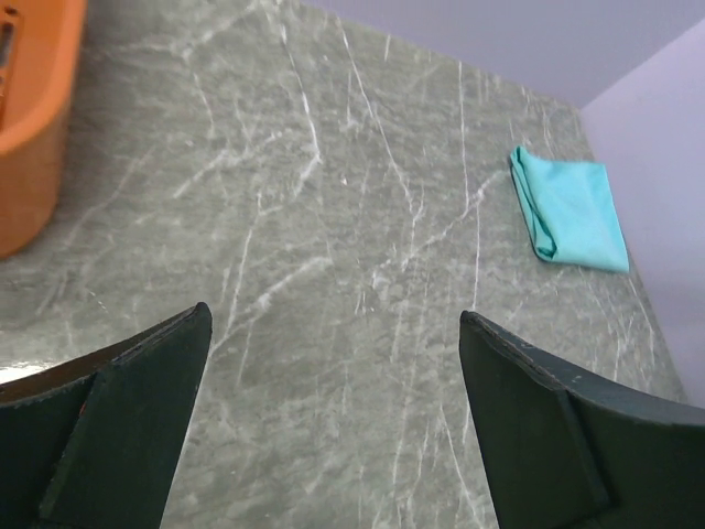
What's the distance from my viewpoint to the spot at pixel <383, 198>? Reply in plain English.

Depth: 53.8 cm.

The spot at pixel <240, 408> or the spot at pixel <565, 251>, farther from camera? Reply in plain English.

The spot at pixel <565, 251>, by depth.

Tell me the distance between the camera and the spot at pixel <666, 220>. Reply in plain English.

I'd estimate 76.6 cm.

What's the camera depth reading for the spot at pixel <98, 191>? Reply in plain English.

Its depth is about 37.6 cm.

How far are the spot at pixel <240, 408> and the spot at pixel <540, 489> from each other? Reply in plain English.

Best guess: 32.0 cm.

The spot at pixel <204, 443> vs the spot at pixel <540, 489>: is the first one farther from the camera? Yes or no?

yes

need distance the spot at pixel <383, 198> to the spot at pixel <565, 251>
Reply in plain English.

Close to 28.9 cm.

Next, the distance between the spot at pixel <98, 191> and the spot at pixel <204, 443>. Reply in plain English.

Approximately 23.5 cm.

